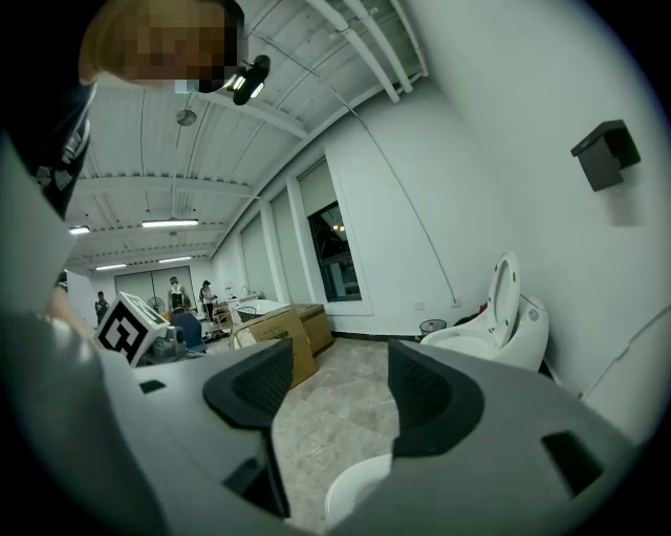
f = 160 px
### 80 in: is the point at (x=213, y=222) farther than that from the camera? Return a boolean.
True

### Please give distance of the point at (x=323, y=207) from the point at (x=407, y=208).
1237 mm.

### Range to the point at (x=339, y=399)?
945 mm.

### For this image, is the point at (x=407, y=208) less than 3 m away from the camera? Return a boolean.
True

